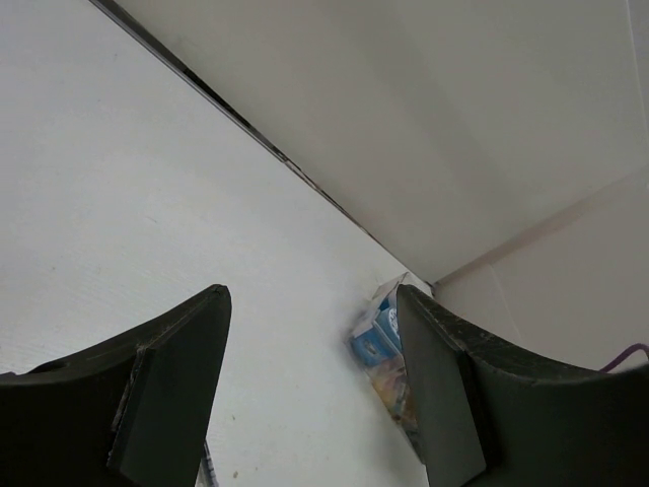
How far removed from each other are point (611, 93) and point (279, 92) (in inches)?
23.08

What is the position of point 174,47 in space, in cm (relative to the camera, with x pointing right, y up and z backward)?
(-22.8, 30.2, -58.8)

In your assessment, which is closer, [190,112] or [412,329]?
[412,329]

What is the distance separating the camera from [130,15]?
21.67 inches

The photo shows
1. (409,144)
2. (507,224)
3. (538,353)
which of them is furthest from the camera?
(507,224)

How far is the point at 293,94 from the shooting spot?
0.656m

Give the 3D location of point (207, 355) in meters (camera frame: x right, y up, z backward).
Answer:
(-0.036, -0.032, -0.120)

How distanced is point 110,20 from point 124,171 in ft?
0.829

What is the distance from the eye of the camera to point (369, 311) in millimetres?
629

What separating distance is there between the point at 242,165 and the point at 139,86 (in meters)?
0.166

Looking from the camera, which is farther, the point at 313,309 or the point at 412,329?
the point at 313,309

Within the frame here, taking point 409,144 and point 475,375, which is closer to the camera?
point 475,375

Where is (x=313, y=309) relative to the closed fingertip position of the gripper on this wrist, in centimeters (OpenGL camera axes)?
(-1.3, -6.7, -39.7)

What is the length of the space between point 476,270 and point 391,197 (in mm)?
344

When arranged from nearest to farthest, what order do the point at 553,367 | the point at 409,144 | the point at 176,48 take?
the point at 553,367, the point at 176,48, the point at 409,144

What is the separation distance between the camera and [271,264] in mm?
521

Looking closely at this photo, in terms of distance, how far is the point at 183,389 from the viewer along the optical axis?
0.100 meters

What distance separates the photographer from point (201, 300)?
12.2 cm

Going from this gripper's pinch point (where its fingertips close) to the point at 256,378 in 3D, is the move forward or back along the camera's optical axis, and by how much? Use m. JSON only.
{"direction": "forward", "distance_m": 0.254}

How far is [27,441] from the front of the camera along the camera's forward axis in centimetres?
5.4

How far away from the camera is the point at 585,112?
0.720 meters

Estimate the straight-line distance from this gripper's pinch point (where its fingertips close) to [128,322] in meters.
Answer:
0.239

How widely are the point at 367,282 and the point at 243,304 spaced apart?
33.3 centimetres

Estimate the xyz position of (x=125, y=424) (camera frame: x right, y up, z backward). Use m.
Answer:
(-0.037, -0.032, -0.072)

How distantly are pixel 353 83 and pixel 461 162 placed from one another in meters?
0.280

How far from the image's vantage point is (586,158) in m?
0.799

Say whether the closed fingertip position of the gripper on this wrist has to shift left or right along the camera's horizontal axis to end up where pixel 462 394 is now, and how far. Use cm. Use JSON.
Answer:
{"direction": "right", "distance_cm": 3.2}
